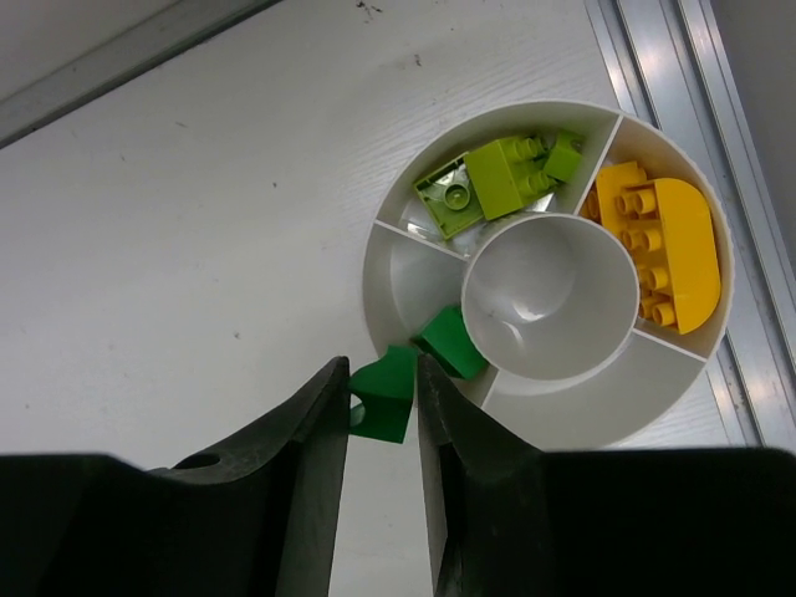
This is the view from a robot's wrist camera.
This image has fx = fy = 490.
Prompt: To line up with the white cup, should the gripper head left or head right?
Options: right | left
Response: right

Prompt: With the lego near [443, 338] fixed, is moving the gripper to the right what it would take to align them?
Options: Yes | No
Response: Yes

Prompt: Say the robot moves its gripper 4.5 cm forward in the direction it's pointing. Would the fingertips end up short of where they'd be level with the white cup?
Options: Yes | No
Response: Yes

